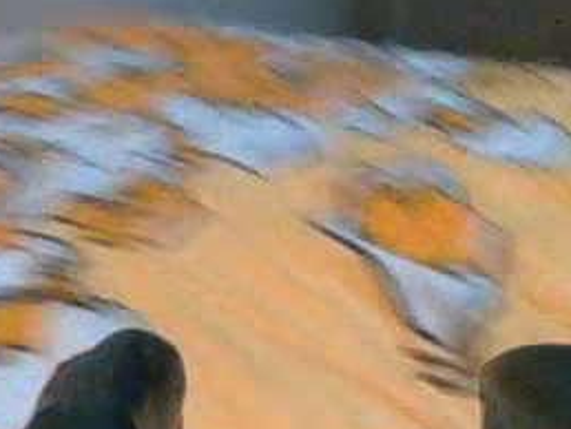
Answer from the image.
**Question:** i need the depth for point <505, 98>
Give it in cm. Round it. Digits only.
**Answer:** 90

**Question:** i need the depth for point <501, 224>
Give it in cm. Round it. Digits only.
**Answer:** 60

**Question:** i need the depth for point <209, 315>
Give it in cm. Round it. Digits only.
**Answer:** 48

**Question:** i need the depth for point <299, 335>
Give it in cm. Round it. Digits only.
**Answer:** 46

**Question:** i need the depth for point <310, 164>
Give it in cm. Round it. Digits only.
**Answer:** 70

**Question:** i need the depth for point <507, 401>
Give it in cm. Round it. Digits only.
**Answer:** 10

